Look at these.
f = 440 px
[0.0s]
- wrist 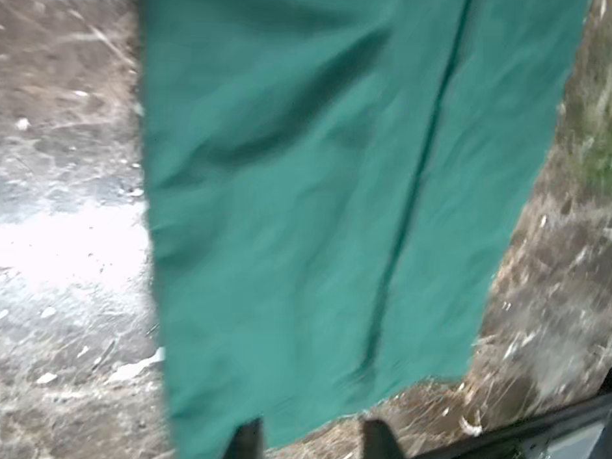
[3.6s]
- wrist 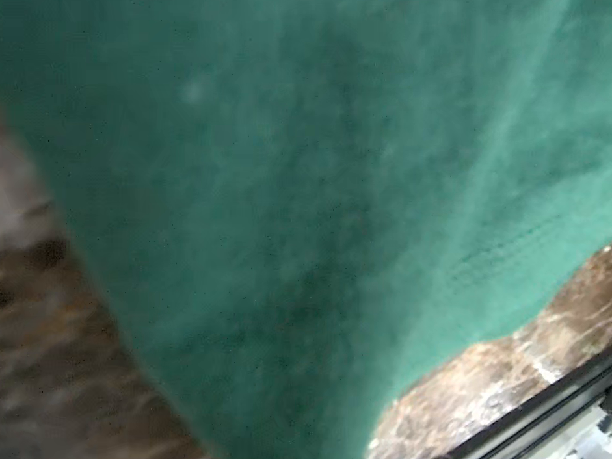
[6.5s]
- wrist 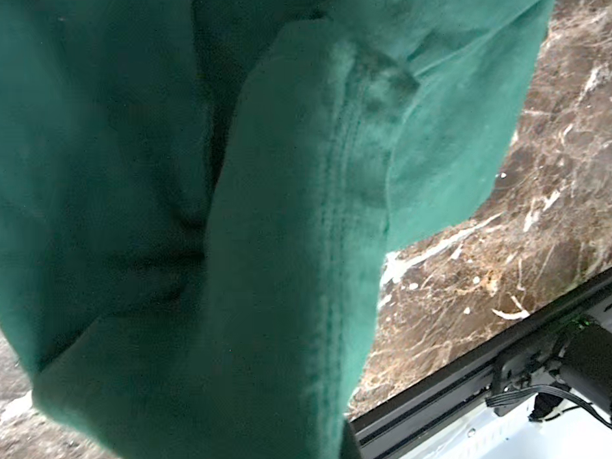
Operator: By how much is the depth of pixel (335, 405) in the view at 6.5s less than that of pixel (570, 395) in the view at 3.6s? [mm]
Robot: 144
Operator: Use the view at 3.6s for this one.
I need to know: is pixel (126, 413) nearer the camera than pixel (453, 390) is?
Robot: yes
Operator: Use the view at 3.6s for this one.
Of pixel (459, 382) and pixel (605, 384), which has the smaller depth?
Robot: pixel (459, 382)
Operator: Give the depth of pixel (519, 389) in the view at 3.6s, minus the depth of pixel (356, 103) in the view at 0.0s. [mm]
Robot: -45
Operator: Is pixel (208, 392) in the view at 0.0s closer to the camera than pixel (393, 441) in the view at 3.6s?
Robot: no
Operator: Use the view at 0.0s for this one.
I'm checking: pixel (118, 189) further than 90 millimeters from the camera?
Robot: yes
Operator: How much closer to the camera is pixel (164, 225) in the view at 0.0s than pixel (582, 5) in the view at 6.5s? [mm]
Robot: 92
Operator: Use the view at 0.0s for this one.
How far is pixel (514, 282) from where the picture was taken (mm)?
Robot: 386
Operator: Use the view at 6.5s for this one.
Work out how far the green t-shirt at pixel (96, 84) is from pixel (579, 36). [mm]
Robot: 318
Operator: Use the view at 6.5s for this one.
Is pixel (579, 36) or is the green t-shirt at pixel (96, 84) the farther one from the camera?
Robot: pixel (579, 36)
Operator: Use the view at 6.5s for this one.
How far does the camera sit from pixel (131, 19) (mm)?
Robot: 163
